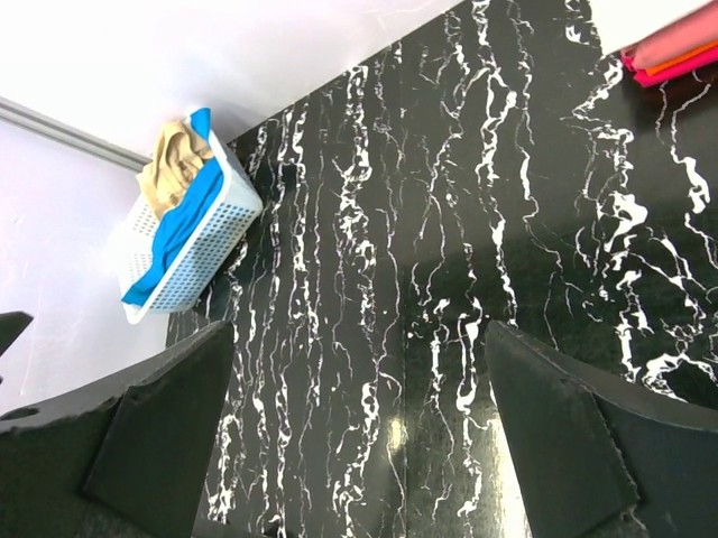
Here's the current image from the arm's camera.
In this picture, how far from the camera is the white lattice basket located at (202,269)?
roughly 0.782 m
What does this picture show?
It shows a glossy black surface with white marbling, seen between two dark gripper fingers, with a white basket holding blue and tan fabric at the upper left and some folded pink, red and orange fabric at the upper right.
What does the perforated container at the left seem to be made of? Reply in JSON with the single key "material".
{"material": "plastic"}
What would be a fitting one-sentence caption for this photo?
A gripper hovers over a dark, white-veined surface with a basket of cloth at one side.
